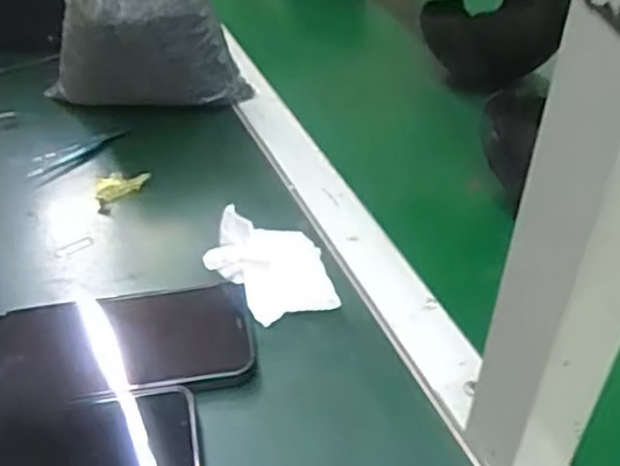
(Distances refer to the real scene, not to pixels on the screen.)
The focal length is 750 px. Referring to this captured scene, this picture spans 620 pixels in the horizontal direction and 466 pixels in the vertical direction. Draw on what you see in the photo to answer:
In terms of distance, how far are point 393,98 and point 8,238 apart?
374 millimetres

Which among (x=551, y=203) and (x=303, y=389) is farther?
(x=303, y=389)

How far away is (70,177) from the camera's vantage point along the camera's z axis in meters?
0.586

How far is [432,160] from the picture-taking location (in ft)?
2.058

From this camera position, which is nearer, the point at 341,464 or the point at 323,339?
the point at 341,464

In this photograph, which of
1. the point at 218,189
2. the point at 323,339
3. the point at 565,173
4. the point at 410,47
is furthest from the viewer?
the point at 410,47

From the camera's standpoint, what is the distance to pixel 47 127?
2.136ft

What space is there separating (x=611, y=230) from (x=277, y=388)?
22.4 centimetres

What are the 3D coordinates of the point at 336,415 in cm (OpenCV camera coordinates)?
(1.5, 10.4, 42.3)

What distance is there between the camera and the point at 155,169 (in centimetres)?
59.0

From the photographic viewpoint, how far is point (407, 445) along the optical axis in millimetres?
406

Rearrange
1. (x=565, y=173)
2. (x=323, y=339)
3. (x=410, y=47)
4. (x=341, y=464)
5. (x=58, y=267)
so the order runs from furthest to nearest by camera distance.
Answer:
(x=410, y=47)
(x=58, y=267)
(x=323, y=339)
(x=341, y=464)
(x=565, y=173)

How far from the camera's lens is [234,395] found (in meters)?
0.429

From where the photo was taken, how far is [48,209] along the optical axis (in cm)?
55.9

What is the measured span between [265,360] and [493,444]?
5.53 inches

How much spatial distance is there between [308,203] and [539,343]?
0.888 ft

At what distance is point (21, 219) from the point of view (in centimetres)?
54.8

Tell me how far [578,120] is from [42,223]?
0.406 m

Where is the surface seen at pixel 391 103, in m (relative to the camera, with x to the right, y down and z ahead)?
(0.075, -0.121, 0.711)

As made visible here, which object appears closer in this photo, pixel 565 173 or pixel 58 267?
pixel 565 173

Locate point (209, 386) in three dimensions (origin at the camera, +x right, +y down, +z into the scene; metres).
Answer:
(-0.058, 0.088, 0.426)

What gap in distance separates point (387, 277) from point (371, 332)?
0.180 feet

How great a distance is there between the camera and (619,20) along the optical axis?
234 mm
